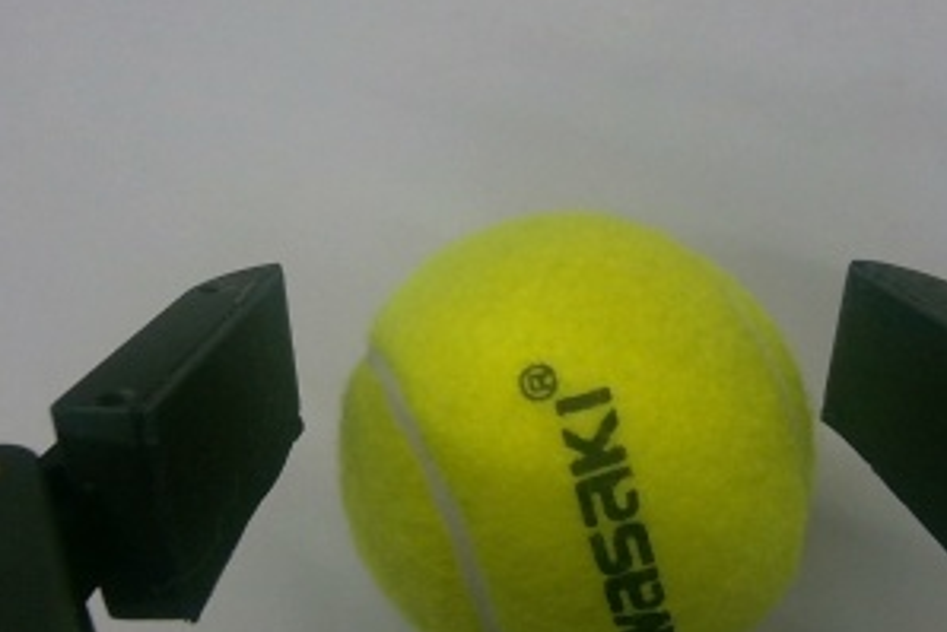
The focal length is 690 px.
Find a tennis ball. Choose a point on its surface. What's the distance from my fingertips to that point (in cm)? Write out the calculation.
Where the fingertips would meet: pixel (568, 357), depth: about 11.2 cm
Tennis ball: pixel (576, 455), depth: about 7.2 cm
Forward = object depth - fingertip depth = 7.2 - 11.2 = -4.0 cm
Right of the fingertips: about -0.2 cm
Down from the fingertips: about 0.8 cm
Straight-line distance = sqrt(forward^2 + right^2 + down^2) = sqrt((-4.0)^2 + (-0.2)^2 + 0.8^2) = 4.1 cm
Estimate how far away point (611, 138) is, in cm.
16.9
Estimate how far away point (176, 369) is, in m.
0.071
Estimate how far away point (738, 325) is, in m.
0.082
